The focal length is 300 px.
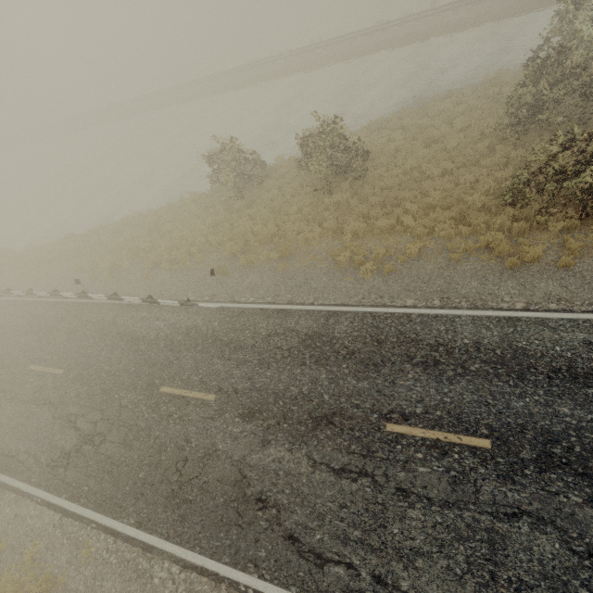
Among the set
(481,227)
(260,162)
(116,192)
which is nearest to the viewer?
(481,227)

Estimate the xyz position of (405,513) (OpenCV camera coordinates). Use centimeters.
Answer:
(233, 464, 633)

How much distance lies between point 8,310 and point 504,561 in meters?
22.9

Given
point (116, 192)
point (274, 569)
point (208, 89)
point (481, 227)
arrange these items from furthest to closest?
point (208, 89)
point (116, 192)
point (481, 227)
point (274, 569)

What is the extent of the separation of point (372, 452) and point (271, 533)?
2978mm

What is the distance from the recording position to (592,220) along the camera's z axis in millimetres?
9477

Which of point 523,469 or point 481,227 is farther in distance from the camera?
point 481,227

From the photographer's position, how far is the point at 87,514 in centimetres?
835

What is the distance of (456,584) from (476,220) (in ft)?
33.5

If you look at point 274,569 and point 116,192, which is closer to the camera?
point 274,569

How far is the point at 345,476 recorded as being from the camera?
7.04 meters

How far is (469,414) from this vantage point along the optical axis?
708 centimetres

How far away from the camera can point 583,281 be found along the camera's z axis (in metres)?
8.53

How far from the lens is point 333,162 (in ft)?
44.3

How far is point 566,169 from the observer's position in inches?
346

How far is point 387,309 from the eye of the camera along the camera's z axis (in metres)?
9.63

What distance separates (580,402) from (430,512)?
4165 millimetres

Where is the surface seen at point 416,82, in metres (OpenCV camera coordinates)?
(8.30, -14.83, 20.50)

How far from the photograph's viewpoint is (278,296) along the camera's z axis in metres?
11.5

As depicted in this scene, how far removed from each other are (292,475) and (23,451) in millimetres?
9793

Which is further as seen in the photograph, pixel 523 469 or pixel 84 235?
pixel 84 235
